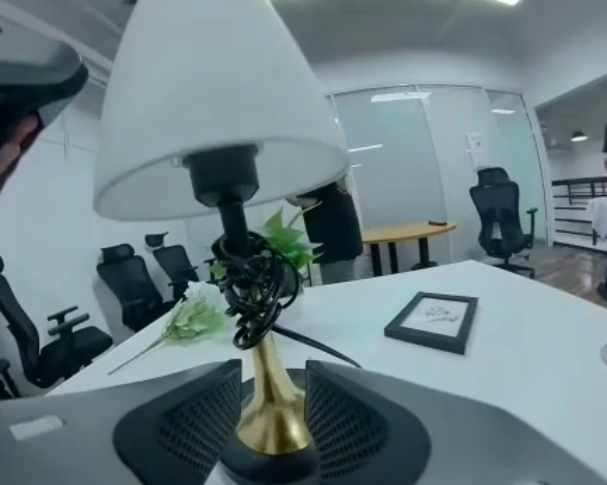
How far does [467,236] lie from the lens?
2.252 m

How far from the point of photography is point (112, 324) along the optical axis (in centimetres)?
135.3

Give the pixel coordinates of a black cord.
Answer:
[253,278]

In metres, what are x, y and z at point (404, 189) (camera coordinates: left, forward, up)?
(-1.129, 2.275, 0.592)

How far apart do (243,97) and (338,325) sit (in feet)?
1.106

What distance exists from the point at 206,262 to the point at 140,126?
8.242 feet

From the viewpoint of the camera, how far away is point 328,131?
8.6 cm

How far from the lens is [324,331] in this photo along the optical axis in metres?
0.324

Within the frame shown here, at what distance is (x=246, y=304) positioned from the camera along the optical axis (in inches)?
4.86

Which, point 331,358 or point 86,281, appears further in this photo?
point 86,281

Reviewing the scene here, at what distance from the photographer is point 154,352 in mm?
294

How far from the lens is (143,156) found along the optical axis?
57mm

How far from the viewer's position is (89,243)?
1.300 metres

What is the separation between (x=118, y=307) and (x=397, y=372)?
88.37 inches

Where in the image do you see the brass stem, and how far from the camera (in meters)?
(275, 415), 0.125 meters

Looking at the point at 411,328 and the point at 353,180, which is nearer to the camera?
the point at 411,328

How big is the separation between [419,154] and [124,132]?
8.999ft

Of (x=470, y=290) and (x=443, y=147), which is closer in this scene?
(x=470, y=290)

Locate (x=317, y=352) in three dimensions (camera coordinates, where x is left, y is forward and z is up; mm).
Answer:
(-22, 271, -151)
